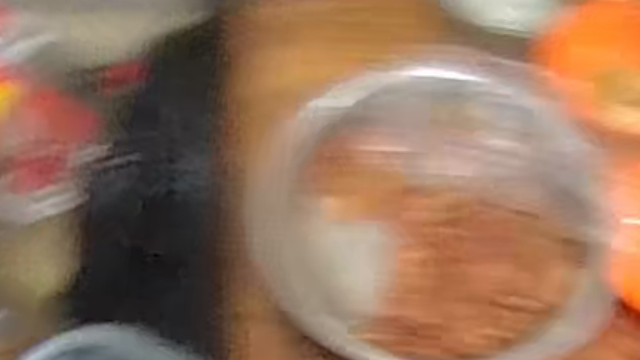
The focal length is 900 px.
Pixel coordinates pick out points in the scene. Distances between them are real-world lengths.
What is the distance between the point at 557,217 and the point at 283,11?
14.44 inches

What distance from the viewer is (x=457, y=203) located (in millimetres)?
785

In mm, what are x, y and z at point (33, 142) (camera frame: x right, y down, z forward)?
(-412, -53, 1311)

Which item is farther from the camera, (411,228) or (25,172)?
(25,172)

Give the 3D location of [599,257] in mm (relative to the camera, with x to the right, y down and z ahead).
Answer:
(222, 61, 710)

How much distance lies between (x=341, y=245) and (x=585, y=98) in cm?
27.4

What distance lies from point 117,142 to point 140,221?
120 millimetres

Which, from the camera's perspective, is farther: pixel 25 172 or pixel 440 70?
pixel 25 172

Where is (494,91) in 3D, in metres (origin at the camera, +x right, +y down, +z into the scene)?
(0.153, -0.078, 0.787)

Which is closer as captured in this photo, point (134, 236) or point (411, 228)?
point (411, 228)

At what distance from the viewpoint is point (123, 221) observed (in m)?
1.34

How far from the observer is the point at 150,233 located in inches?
53.13

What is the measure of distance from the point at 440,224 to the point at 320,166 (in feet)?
0.39

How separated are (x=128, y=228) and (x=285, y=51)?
51.6cm

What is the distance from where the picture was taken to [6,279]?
1.33m

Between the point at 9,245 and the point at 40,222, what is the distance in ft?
0.17

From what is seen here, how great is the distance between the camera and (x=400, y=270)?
2.562 feet

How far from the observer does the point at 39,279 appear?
133.9cm

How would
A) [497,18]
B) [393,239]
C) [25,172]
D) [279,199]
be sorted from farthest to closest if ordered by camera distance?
1. [25,172]
2. [497,18]
3. [393,239]
4. [279,199]

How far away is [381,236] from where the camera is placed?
0.79 meters

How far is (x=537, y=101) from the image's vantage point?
2.552 feet

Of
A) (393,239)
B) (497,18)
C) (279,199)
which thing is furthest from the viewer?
(497,18)

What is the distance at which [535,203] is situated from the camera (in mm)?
776
